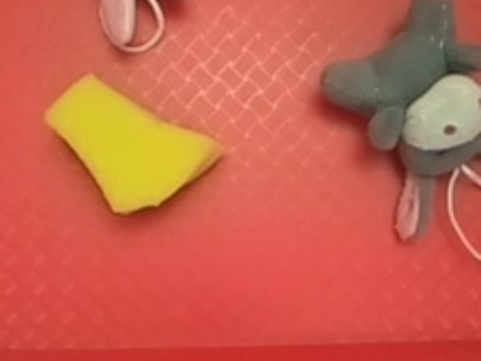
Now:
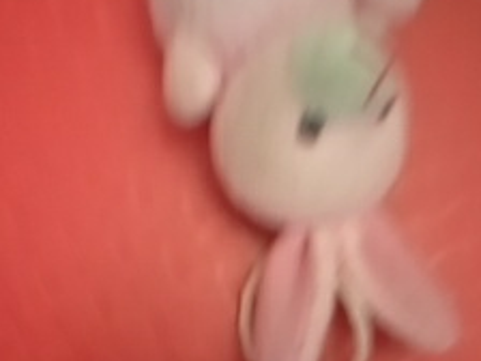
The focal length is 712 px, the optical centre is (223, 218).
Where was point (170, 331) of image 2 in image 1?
[71, 45]
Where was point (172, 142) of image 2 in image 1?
out of view
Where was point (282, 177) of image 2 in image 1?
out of view
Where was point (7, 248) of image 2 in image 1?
out of view
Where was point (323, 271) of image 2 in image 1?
out of view
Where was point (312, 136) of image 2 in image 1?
out of view
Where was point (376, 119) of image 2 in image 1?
out of view
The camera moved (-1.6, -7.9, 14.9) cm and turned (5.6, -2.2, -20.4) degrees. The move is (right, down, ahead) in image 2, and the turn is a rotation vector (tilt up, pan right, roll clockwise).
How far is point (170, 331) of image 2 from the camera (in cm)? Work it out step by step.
Match in image 1: (71, 45)
Lens distortion: small
With the camera's turn undone = (71, 45) rotated by (-5.6, 2.2, 20.4) degrees = (157, 81)
Parallax in y = 81 - 331 = -250 px
Pixels from centre = 81 - 218 = -137 px
Depth = (focal length * move down - pixels from centre * move ahead) / parallax = (712 * (-7.9) - (-137) * 14.9) / (-250) = (-5624.8 - (-2041.3)) / (-250) = -3583.5 / (-250) = 14.3 cm
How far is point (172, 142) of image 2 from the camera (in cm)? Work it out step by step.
Match in image 1: out of view, so can't triangulate
Depth ~ 14.9 cm
